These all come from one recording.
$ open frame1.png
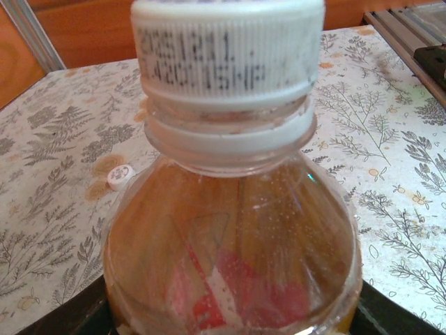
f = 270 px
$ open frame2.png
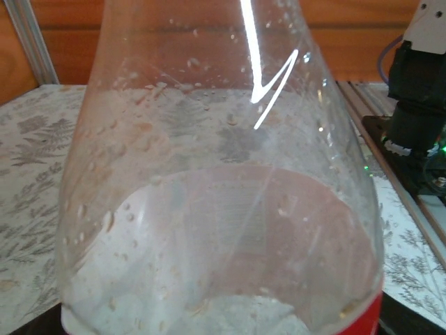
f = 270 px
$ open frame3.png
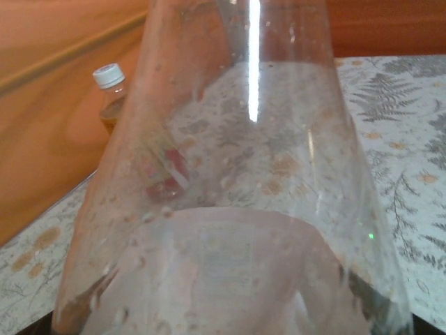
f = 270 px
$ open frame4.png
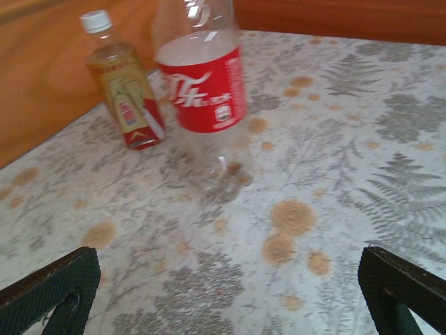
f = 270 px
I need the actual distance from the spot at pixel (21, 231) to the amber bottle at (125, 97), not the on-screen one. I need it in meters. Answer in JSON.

{"estimate_m": 0.214}

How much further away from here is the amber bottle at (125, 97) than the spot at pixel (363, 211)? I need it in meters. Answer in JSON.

{"estimate_m": 0.079}

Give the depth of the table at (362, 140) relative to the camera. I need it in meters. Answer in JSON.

{"estimate_m": 0.355}

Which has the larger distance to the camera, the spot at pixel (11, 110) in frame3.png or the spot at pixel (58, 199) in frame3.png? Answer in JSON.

{"estimate": "spot at pixel (58, 199) in frame3.png"}

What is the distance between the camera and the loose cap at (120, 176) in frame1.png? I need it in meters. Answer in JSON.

{"estimate_m": 0.292}

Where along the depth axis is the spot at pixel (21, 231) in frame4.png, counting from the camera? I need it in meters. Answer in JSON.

{"estimate_m": 0.337}

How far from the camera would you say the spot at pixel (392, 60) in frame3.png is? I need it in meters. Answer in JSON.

{"estimate_m": 0.510}

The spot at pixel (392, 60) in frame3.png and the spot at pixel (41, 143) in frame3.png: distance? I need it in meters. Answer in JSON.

{"estimate_m": 0.656}

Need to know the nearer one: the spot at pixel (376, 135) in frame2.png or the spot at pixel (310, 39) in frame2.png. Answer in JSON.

{"estimate": "spot at pixel (376, 135) in frame2.png"}

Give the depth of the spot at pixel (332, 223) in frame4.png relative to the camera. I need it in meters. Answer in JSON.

{"estimate_m": 0.277}

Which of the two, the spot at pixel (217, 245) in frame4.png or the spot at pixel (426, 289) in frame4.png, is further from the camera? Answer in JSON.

{"estimate": "spot at pixel (217, 245) in frame4.png"}

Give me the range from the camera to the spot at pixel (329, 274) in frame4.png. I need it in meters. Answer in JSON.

{"estimate_m": 0.241}

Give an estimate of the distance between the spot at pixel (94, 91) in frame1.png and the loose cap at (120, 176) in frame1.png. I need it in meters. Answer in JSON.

{"estimate_m": 0.297}

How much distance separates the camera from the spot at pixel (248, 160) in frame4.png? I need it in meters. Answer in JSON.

{"estimate_m": 0.364}

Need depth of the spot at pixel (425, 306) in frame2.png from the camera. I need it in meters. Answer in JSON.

{"estimate_m": 0.216}

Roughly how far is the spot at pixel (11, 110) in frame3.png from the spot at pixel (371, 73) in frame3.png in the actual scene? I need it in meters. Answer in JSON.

{"estimate_m": 0.618}

